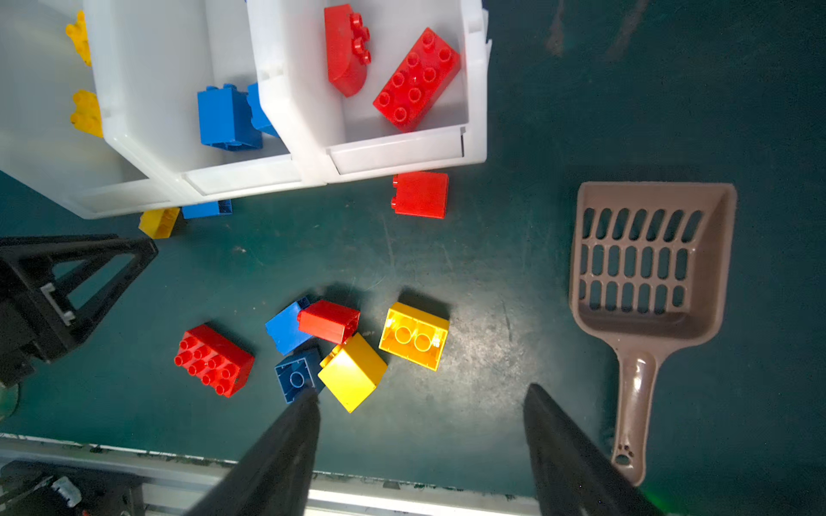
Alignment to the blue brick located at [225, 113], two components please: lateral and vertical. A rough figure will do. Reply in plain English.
Go 0.14 metres to the left and 0.07 metres up.

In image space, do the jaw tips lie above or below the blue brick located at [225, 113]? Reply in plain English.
The jaw tips appear below the blue brick located at [225, 113] in the photo.

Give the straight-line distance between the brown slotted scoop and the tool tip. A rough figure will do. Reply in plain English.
My estimate: 0.21 metres.

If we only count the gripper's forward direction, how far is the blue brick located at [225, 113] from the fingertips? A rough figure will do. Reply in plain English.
Still 0.18 metres.

